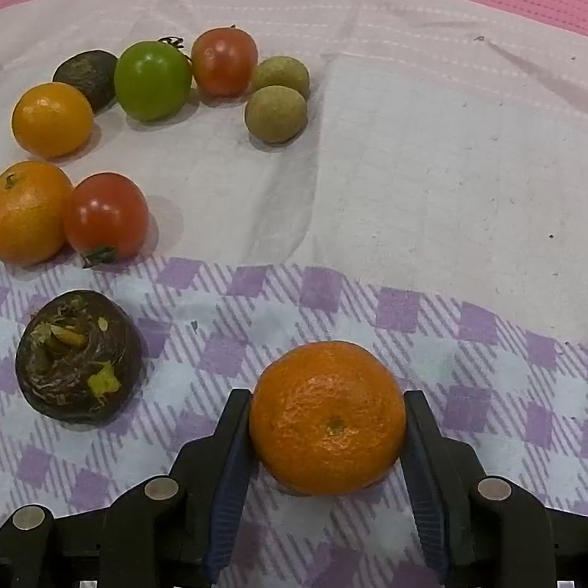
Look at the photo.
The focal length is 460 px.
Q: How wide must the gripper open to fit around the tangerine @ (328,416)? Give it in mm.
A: 37 millimetres.
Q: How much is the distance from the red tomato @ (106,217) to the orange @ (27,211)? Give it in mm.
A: 32 millimetres.
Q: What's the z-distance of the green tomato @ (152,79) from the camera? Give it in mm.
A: 166 millimetres.
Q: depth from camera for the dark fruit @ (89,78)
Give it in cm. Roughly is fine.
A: 18 centimetres.
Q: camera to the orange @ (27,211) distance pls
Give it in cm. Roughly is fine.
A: 13 centimetres.
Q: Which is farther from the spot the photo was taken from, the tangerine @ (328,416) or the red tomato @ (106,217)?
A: The red tomato.
